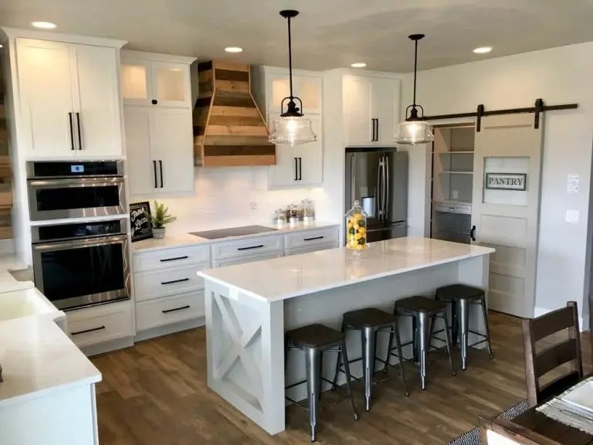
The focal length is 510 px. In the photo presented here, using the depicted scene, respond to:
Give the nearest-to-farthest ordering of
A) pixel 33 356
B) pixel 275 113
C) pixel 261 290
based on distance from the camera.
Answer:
1. pixel 33 356
2. pixel 261 290
3. pixel 275 113

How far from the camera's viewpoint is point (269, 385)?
3090 mm

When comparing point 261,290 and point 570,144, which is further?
point 570,144

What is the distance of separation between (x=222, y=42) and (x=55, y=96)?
1.39 m

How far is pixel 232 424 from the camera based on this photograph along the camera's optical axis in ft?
10.6

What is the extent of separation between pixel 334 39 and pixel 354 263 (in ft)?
6.07

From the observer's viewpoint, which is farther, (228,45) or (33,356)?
(228,45)

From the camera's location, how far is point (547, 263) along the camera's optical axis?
16.3 ft

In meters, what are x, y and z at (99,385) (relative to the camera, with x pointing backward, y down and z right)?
(-3.83, 1.21, -1.47)

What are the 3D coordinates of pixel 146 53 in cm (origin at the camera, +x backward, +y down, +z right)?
(-464, -153, -136)

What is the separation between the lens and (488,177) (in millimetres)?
5445

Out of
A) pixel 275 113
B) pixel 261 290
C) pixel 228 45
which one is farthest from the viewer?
pixel 275 113

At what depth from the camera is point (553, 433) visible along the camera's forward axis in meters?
1.71

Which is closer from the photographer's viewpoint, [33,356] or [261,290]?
[33,356]

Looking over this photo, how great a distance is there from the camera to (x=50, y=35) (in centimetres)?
387

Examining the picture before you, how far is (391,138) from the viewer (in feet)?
20.3

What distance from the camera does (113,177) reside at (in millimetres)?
4242

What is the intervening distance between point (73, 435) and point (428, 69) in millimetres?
5134

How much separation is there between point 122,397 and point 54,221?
146 cm

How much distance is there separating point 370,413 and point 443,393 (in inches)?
24.4

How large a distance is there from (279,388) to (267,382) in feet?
0.27

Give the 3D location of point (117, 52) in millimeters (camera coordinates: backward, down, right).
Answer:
(-4199, -1388, -1464)

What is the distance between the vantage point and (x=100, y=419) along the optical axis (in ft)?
11.0
